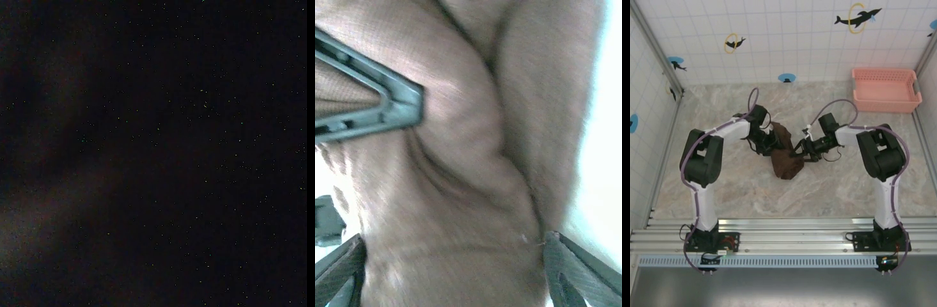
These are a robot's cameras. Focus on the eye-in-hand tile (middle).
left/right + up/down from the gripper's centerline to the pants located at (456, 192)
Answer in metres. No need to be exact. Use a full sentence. 0.00 m to the left and 0.02 m up should do it.
